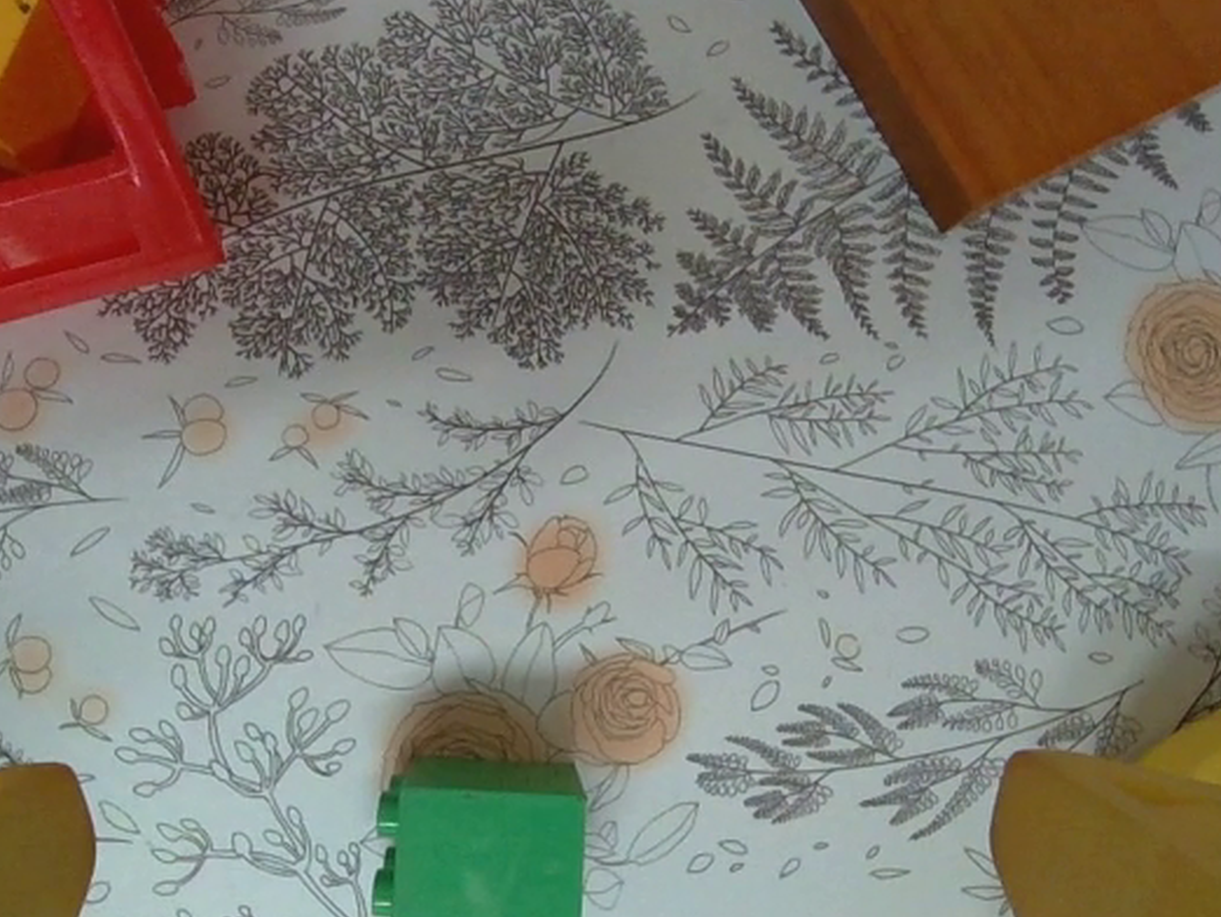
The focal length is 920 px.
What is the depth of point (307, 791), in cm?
21.5
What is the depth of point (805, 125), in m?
0.240
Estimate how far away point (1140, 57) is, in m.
0.226
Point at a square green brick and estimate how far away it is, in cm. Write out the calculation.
Pixel: (483, 855)
Opposite edges: (388, 851), (584, 859)
Size in pixels = √((584 − 388)² + (859 − 851)²) = 196 px
Physical size ≈ 4.0 cm
Distance from the camera = focal length × physical size / size in pixels = 920 × 4.0 / 196 = 18.8 cm
